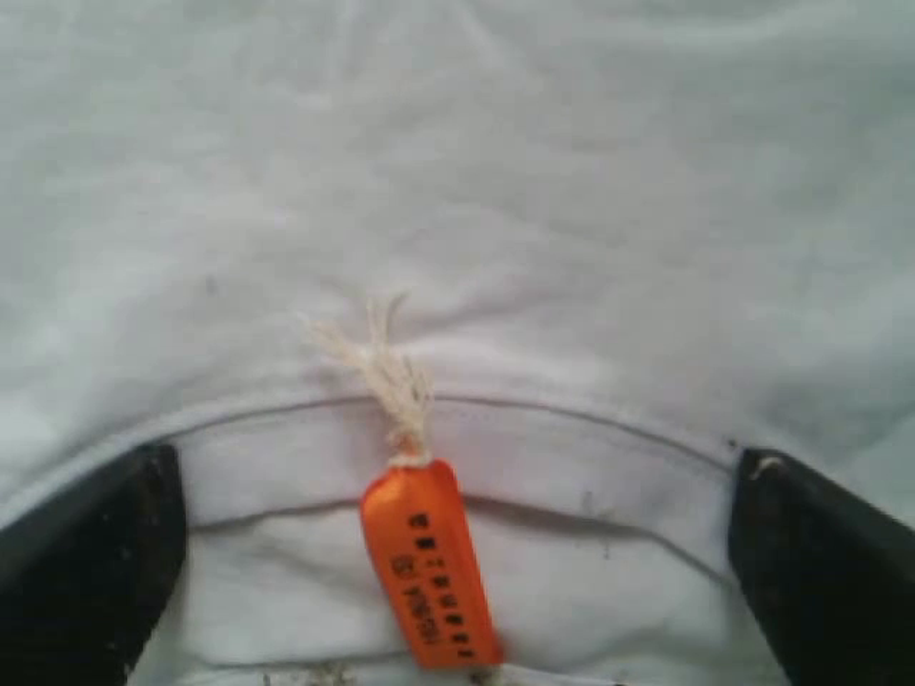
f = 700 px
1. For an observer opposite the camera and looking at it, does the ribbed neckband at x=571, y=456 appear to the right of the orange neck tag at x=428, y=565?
no
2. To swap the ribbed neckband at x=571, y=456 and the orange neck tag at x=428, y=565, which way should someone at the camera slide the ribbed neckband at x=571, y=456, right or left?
left
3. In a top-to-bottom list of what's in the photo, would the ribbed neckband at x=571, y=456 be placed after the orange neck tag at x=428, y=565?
no
